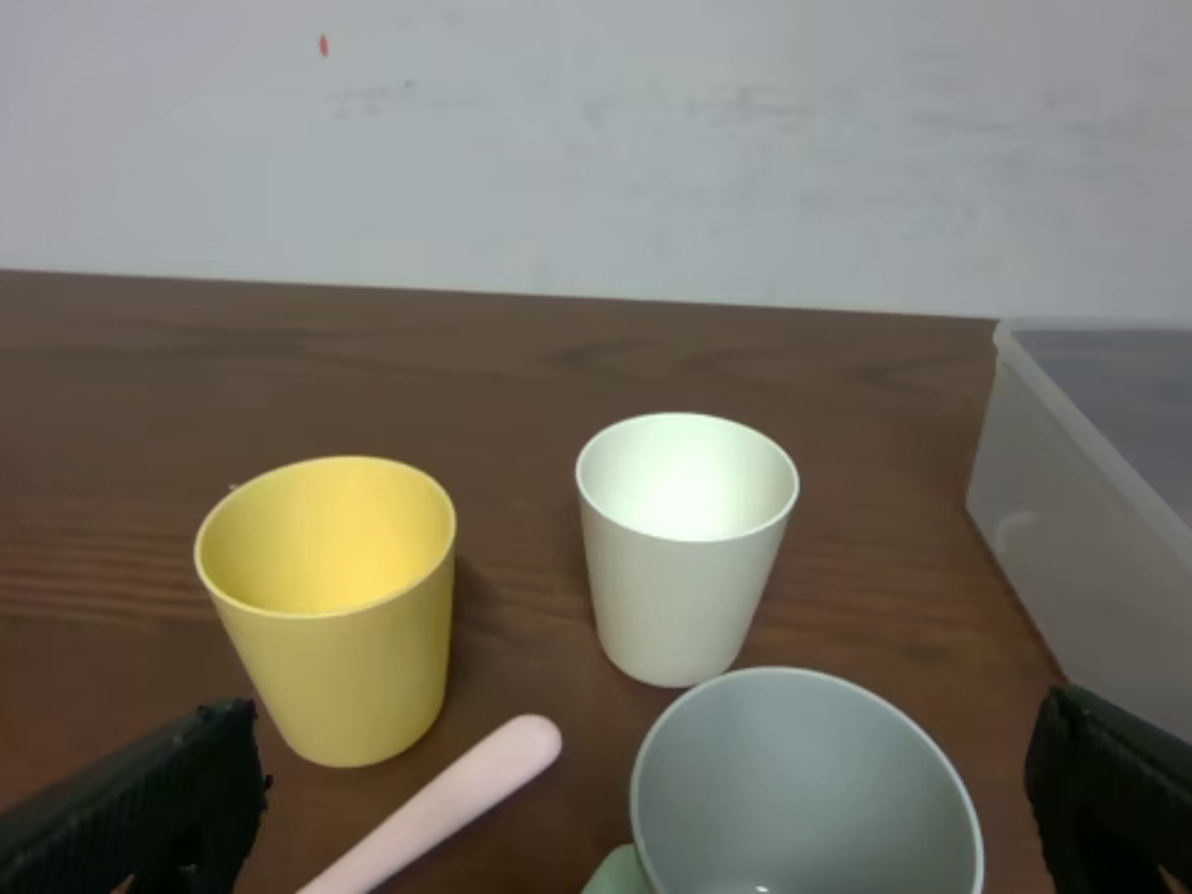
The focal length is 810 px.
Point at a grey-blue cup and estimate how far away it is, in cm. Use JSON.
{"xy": [798, 790], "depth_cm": 21.9}
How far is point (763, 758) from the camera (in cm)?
21.6
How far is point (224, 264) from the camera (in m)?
0.59
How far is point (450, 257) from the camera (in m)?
0.58
